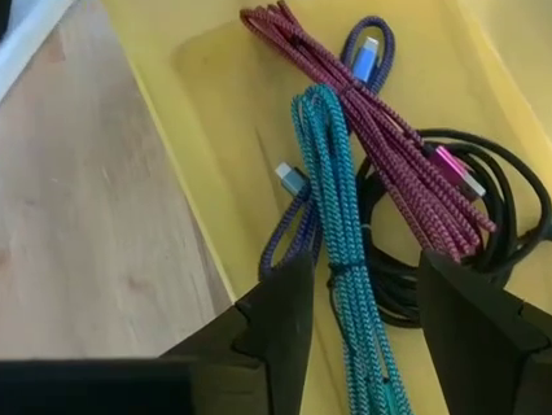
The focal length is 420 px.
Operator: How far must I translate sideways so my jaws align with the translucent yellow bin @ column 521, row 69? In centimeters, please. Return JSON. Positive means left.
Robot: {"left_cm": -9.3}
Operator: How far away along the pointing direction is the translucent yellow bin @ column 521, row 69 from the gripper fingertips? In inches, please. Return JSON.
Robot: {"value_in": 5.8}
